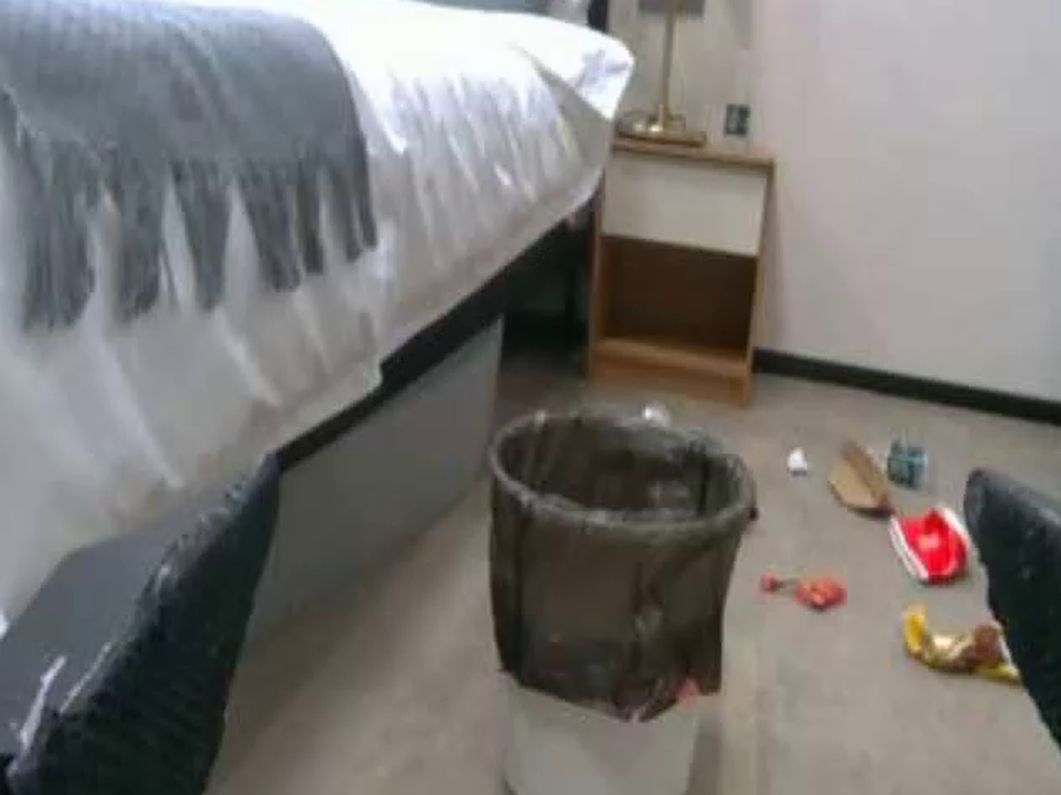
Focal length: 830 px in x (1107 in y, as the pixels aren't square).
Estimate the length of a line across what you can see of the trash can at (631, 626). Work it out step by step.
Real size: about 20.4 cm
Opposite edges: (493, 626), (722, 626)
Apparent size = 722 - 493 = 229 px
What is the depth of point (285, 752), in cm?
82.4
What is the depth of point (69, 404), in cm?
53.7
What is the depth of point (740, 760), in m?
0.890
